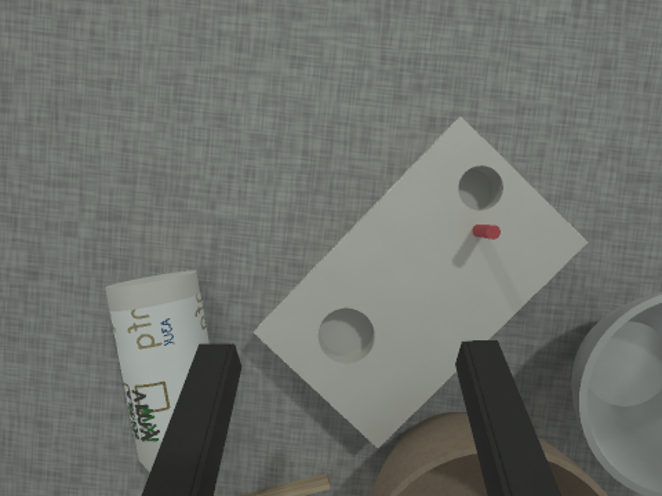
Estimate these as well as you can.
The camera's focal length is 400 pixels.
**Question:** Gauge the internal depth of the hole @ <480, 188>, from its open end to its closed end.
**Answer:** approx. 2.1 cm

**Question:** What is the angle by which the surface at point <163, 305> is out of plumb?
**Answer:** approx. 55°

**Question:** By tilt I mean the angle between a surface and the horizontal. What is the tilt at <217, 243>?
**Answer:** approx. 0°

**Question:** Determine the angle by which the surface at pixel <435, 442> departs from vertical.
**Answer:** approx. 8°

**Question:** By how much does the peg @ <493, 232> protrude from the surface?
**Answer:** approx. 2.8 cm

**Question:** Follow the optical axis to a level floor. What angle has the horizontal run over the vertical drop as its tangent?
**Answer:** approx. 5°

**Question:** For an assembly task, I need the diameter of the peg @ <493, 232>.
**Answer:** approx. 0.8 cm

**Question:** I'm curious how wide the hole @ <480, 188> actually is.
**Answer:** approx. 2.9 cm

